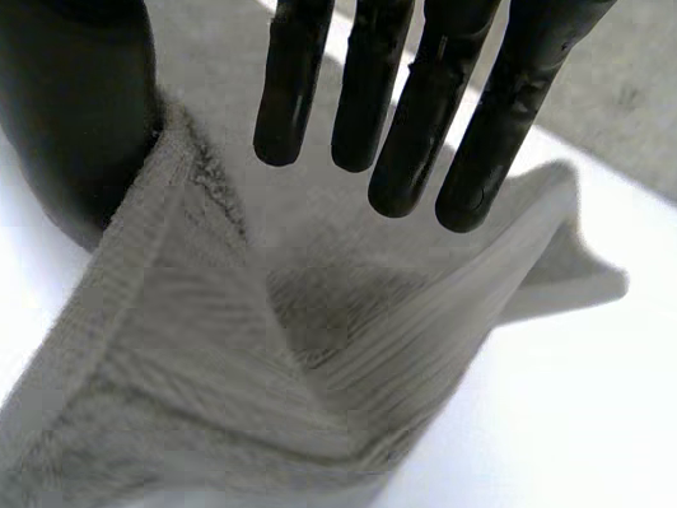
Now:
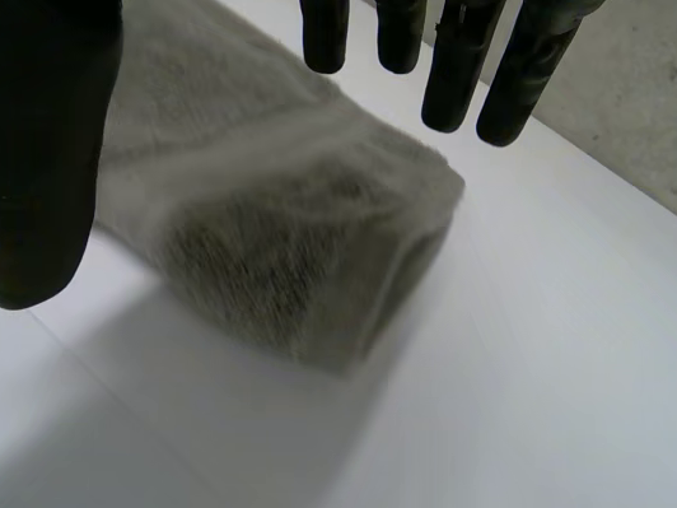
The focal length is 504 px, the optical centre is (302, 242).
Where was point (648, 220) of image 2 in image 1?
out of view
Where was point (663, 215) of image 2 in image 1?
out of view
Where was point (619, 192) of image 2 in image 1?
out of view
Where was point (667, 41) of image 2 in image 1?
out of view
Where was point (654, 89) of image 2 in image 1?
out of view
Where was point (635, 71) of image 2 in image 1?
out of view
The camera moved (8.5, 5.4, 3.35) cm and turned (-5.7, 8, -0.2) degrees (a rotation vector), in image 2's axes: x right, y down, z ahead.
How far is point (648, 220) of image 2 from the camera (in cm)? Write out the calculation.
Same point in image 1: out of view, so can't triangulate
Estimated depth ~ 47.2 cm
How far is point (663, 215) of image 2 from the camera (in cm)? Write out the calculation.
Same point in image 1: out of view, so can't triangulate
Estimated depth ~ 50.2 cm
